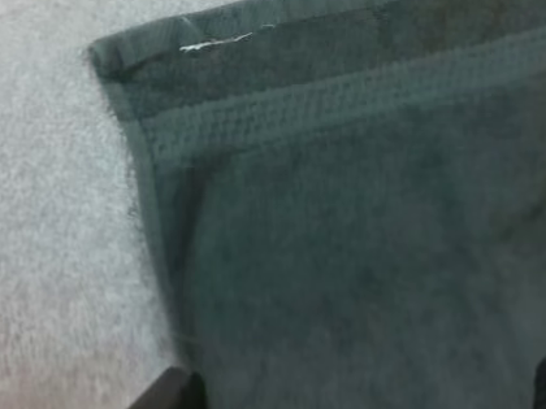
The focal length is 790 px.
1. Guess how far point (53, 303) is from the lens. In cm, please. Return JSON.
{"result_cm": 33}
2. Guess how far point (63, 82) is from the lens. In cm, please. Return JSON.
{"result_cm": 35}
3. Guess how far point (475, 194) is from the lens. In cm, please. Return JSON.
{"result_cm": 37}
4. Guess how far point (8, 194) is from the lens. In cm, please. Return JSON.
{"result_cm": 34}
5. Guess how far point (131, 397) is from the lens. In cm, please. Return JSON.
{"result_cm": 33}
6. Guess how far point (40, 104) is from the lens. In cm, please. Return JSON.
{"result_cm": 35}
